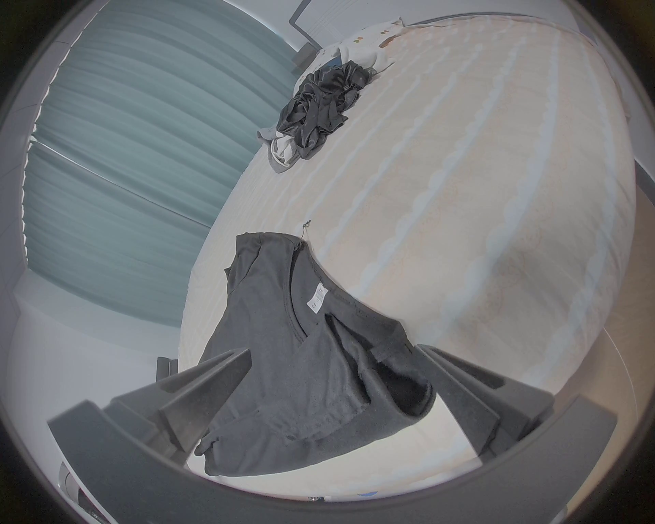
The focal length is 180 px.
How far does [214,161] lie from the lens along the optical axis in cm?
118.4

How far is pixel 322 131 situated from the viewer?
0.330 metres

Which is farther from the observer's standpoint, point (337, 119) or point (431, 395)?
point (337, 119)

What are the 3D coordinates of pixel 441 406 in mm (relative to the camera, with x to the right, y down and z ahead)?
(78, 99, 87)

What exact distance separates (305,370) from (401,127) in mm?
330

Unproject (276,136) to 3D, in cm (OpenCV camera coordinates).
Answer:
(-12.8, -31.3, 37.7)

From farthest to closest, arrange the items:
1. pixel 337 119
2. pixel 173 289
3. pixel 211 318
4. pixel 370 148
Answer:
1. pixel 173 289
2. pixel 211 318
3. pixel 337 119
4. pixel 370 148

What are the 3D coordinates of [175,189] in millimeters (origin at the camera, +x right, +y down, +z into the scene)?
(-1289, -606, 1144)

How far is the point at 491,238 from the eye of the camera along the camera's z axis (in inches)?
3.95

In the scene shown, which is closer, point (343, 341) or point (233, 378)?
point (233, 378)

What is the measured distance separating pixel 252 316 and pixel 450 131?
1.243ft

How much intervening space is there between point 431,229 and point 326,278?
0.118 m

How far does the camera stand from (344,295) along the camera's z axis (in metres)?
0.175

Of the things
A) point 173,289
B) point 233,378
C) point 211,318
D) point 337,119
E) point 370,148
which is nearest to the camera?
point 233,378

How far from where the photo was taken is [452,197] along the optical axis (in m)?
0.130

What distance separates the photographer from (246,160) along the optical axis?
130.1 cm

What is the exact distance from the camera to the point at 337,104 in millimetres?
334

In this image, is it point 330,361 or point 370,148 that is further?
point 370,148

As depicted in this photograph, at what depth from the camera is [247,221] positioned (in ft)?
1.656

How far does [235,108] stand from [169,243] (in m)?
1.352

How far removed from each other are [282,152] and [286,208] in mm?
181

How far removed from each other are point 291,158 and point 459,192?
1.300 ft

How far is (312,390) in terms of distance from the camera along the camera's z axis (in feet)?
0.493
